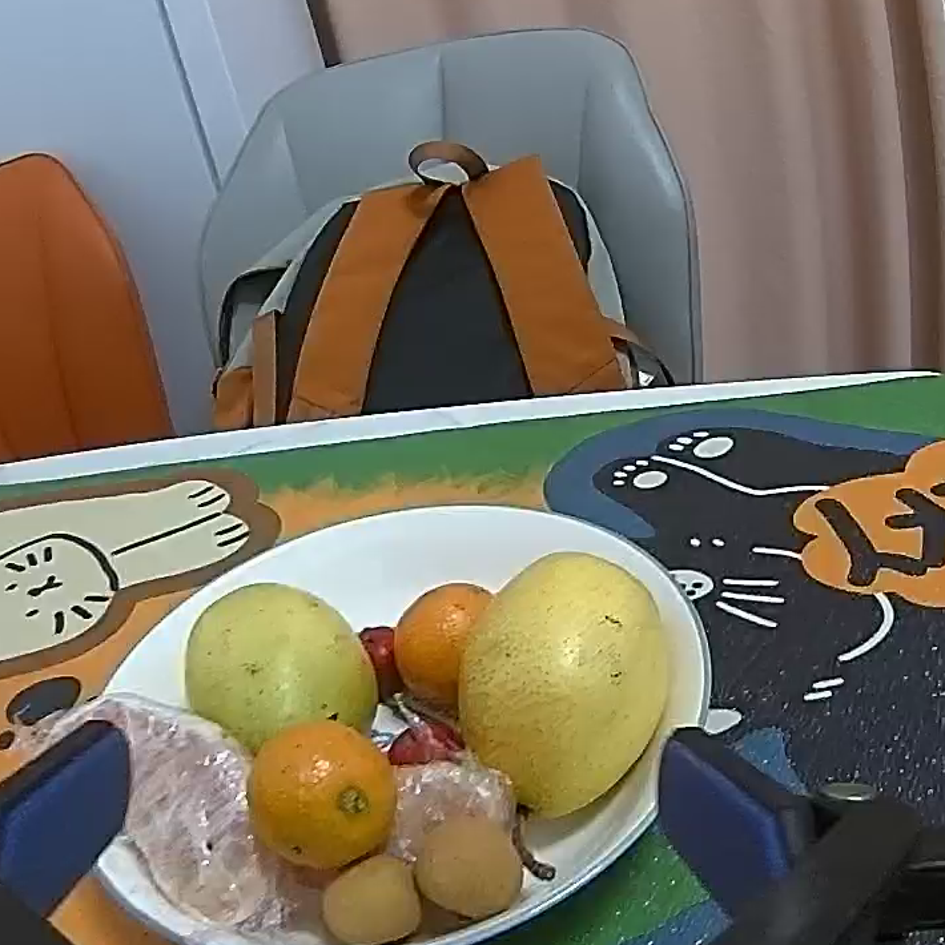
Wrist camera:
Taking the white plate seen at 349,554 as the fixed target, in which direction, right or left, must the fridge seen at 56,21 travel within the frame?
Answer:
right
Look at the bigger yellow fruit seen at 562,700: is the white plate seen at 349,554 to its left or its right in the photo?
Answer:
left
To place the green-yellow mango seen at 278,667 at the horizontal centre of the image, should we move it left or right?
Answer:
right
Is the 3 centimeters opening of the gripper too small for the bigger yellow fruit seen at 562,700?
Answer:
yes
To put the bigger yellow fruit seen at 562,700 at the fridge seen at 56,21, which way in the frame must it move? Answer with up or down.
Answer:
up
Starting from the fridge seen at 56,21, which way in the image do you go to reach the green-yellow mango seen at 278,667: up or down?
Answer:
down
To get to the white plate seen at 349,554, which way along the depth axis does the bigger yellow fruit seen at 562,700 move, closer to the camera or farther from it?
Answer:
farther
